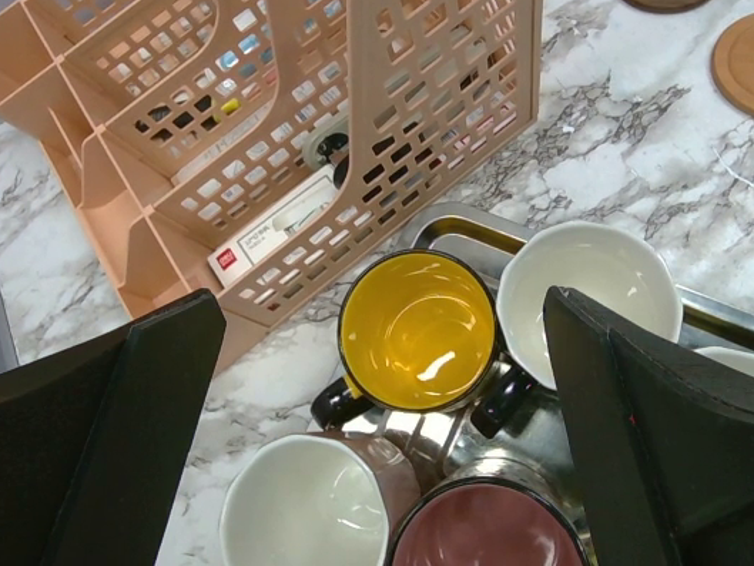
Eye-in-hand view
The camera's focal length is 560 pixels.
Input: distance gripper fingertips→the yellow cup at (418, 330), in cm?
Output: 22.8 cm
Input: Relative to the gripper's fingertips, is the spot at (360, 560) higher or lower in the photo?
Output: lower
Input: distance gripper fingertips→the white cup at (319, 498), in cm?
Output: 22.9 cm
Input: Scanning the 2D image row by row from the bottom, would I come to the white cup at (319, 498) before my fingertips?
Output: yes
